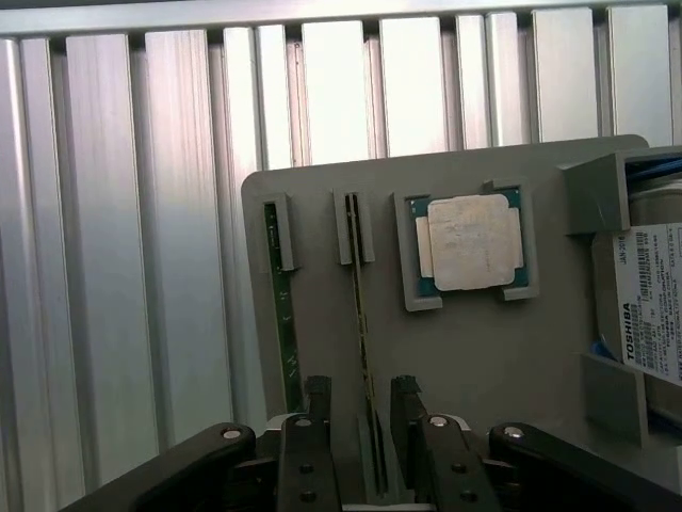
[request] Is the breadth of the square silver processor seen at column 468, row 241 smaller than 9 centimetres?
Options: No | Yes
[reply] Yes
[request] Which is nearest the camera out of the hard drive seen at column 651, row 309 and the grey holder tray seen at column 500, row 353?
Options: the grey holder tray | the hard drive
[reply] the hard drive
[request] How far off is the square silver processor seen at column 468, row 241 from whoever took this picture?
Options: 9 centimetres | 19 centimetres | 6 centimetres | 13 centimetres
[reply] 19 centimetres
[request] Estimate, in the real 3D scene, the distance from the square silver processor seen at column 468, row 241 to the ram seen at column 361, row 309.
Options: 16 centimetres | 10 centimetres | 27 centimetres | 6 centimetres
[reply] 6 centimetres
